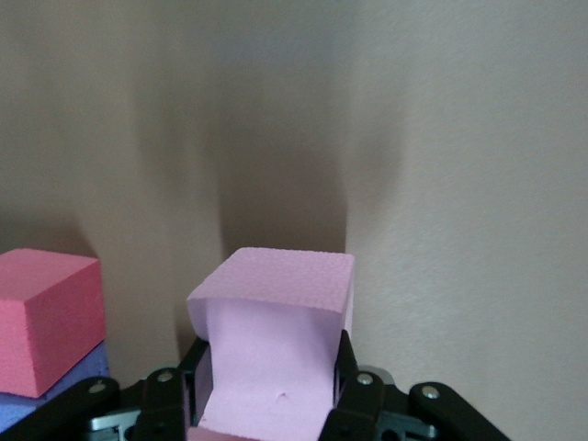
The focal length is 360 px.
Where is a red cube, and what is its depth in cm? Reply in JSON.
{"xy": [46, 317], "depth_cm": 19.6}
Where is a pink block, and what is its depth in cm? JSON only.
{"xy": [276, 331], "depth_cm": 12.8}
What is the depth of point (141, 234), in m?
0.225
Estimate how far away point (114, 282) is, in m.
0.237
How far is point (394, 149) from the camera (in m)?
0.187
